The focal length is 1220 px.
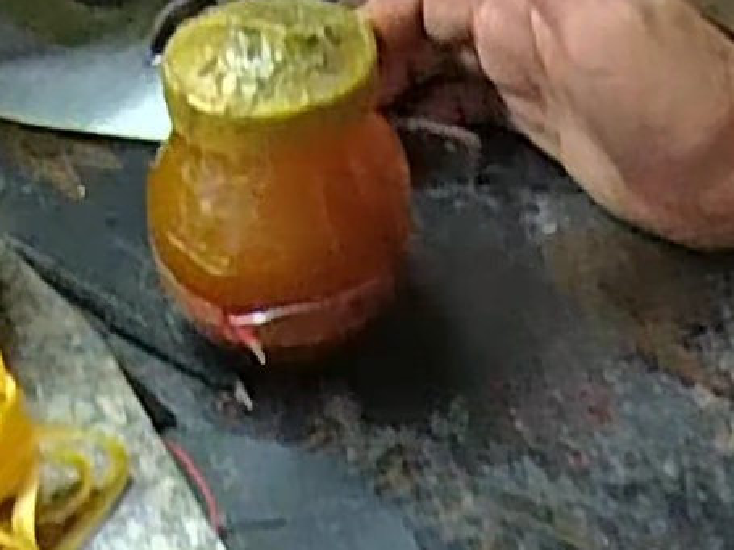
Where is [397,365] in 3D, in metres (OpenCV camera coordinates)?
(0.008, 0.026, 0.357)

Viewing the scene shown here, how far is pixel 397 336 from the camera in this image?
0.367 meters

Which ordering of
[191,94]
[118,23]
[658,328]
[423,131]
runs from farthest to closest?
[118,23], [423,131], [658,328], [191,94]

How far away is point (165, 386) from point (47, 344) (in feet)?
0.122

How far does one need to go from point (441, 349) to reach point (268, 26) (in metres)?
0.108

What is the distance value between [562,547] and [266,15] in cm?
15.5

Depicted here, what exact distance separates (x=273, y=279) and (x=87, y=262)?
0.098 meters

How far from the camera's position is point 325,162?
0.312m

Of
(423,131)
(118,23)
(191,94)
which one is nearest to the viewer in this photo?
(191,94)

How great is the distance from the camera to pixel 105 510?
11.55 inches

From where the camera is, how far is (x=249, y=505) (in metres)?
0.318

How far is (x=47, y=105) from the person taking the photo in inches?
17.90

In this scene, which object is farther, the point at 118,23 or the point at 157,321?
the point at 118,23

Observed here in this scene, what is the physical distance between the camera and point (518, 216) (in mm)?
408

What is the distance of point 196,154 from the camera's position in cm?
31.5

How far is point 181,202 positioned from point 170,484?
0.250ft

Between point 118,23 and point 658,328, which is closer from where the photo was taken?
point 658,328

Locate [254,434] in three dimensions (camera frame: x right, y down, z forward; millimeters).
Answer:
(-32, 45, 338)

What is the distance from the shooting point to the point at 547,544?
0.311 metres

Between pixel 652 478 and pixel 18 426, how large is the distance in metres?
0.164

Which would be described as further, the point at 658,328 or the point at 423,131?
the point at 423,131

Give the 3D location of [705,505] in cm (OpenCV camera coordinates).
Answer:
(8.5, 5.9, 32.0)

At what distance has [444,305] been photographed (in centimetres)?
38.0
